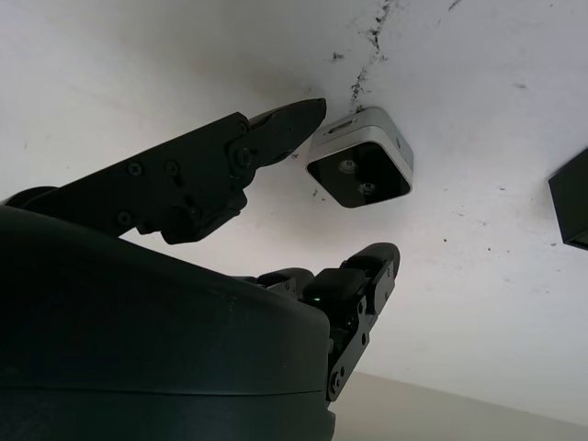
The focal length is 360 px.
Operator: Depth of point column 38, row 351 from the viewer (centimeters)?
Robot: Somewhere near 4.7 centimeters.
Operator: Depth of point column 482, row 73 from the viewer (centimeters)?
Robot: Somewhere near 14.6 centimeters.
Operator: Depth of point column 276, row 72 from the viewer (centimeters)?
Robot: Somewhere near 16.7 centimeters.
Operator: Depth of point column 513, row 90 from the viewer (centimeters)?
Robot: Somewhere near 14.9 centimeters.
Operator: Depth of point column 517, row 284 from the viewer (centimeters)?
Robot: Somewhere near 27.7 centimeters.
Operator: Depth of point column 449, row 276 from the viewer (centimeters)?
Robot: Somewhere near 28.9 centimeters.
